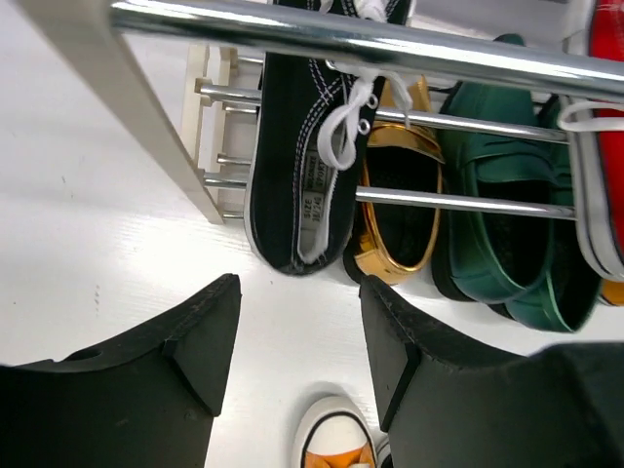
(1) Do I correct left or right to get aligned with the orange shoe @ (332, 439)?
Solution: That's right.
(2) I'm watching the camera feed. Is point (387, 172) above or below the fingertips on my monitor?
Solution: Point (387, 172) appears above the fingertips in the photo.
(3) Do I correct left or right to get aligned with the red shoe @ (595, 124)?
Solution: That's right.
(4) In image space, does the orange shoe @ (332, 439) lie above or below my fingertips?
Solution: The orange shoe @ (332, 439) appears below the fingertips in the image.
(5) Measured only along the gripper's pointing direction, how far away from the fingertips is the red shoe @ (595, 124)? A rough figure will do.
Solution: 5 inches.
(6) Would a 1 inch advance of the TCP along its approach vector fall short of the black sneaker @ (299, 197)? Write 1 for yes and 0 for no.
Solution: 1
